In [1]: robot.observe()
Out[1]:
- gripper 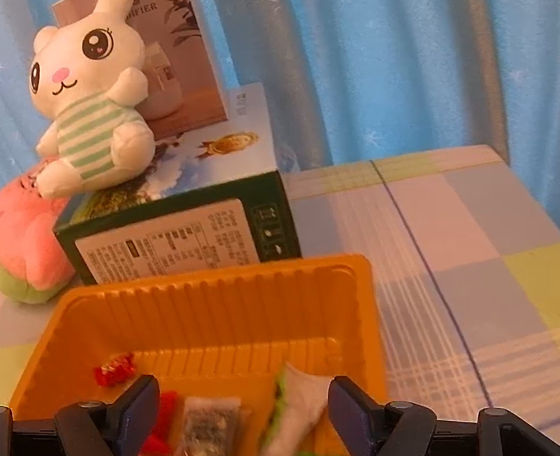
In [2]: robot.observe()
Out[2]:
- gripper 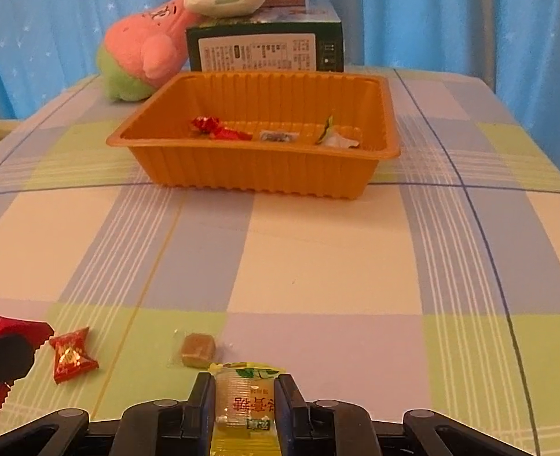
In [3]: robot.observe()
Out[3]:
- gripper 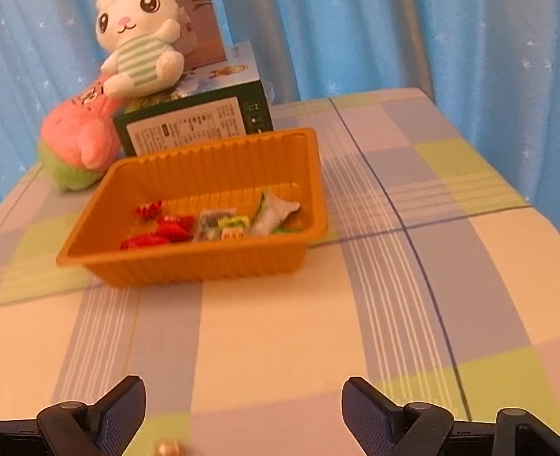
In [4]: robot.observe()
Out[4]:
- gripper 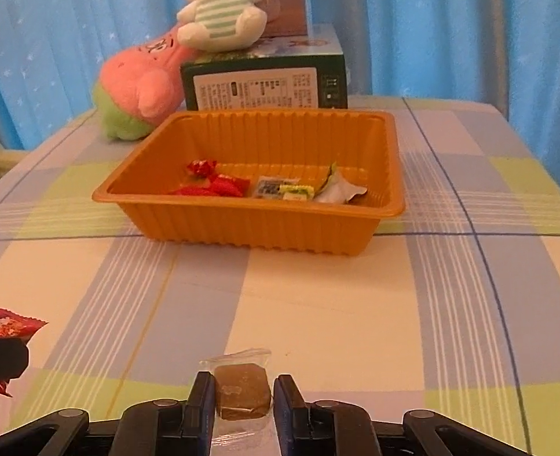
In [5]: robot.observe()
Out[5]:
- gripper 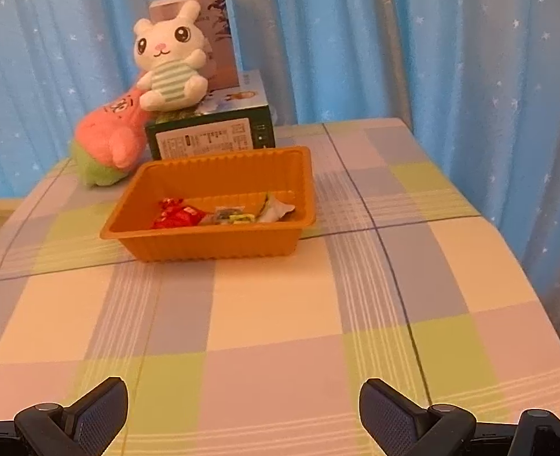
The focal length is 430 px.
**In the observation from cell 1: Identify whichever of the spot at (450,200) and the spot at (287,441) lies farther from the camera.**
the spot at (450,200)

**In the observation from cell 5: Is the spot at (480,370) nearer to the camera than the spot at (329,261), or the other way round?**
the spot at (480,370)

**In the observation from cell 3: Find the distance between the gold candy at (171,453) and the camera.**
28.1 centimeters

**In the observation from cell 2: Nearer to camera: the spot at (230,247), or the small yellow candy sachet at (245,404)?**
the small yellow candy sachet at (245,404)

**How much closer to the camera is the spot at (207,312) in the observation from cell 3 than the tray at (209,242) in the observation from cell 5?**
12.1 centimeters

